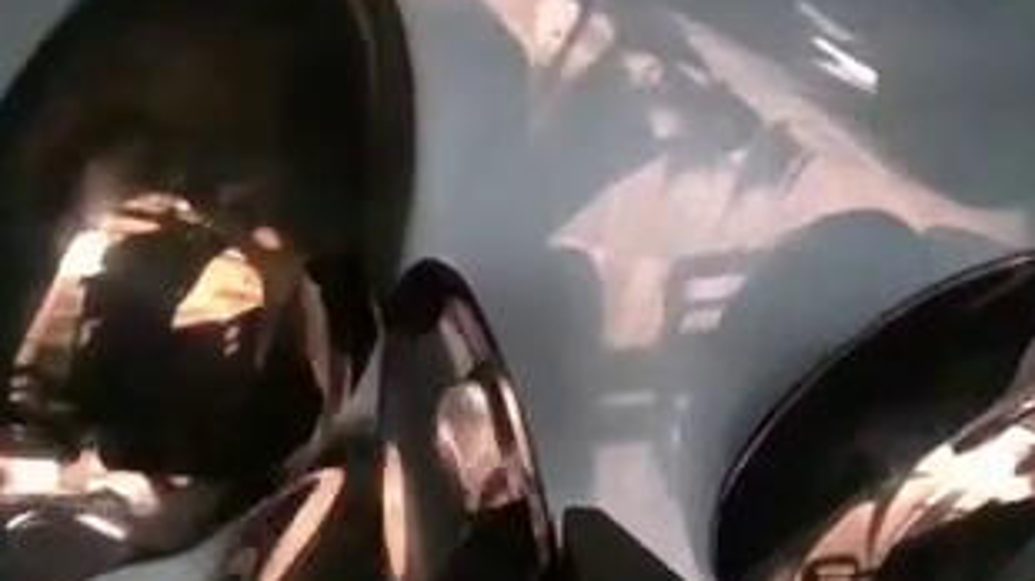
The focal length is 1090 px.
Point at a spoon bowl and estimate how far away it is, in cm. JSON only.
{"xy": [916, 459], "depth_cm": 11.2}
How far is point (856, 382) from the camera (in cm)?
11.5
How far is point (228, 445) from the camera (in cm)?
11.0
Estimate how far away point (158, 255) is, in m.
0.106
